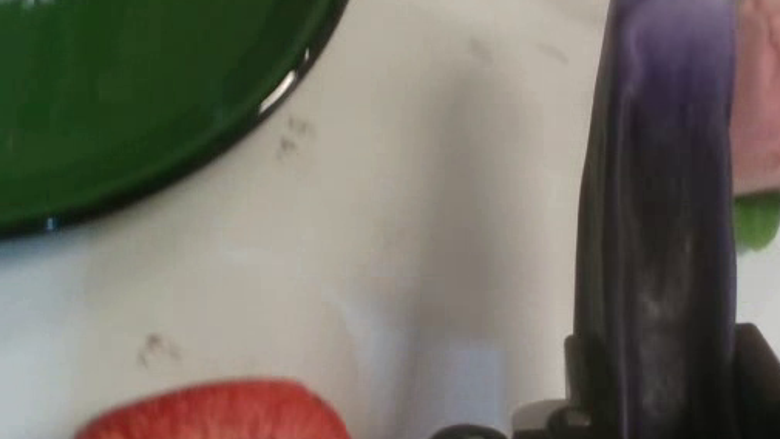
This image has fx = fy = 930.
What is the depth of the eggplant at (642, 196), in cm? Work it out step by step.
True span ≈ 2.8 cm
Opposite edges: (582, 199), (731, 192)
Span in the image = √((731 - 582)² + (199 - 192)²) = 149 px
Distance = focal length · true span / span in the image = 930 · 2.8 / 149 = 17.5 cm
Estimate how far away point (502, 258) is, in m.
0.293
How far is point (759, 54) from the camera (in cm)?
27.0
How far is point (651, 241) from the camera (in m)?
0.172
